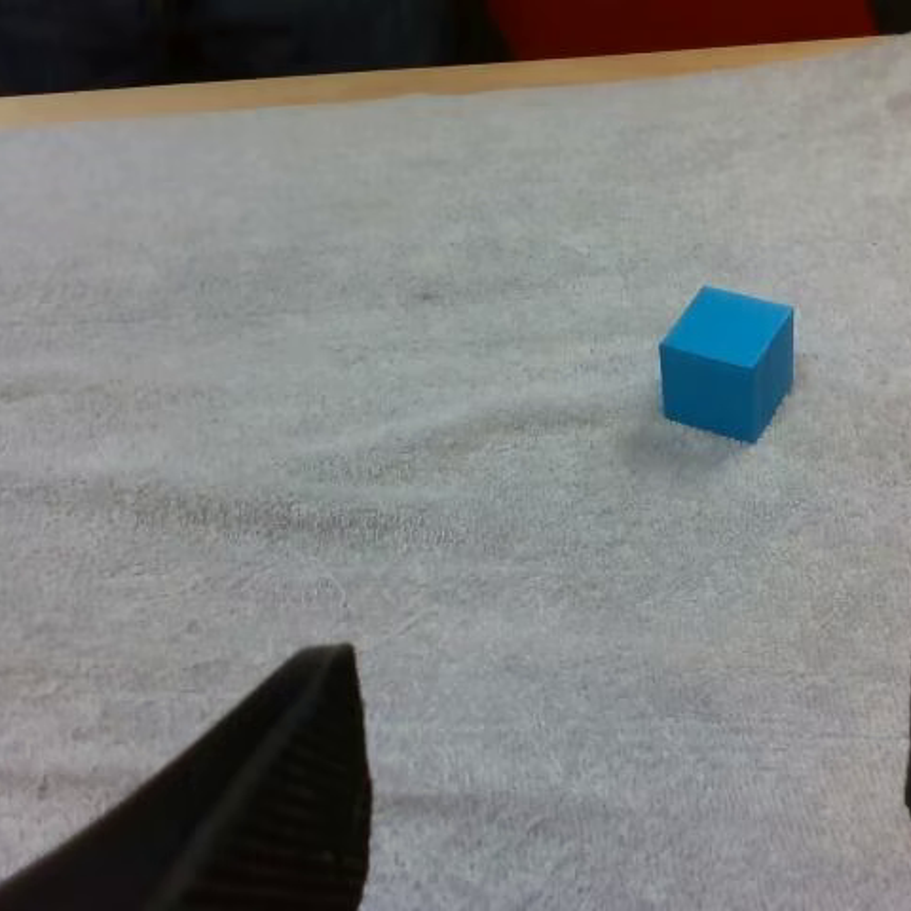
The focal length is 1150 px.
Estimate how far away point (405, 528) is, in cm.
43.6
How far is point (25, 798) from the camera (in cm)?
37.2
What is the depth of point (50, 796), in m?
0.37
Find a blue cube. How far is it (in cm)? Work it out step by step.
Location: (725, 352)
Opposite edges: (709, 430), (743, 294)
Size in the image = sqrt((743 - 709)^2 + (430 - 294)^2) = 140 px
Physical size ≈ 5.5 cm
Distance = focal length * physical size / size in the image = 1150 * 5.5 / 140 = 45.2 cm
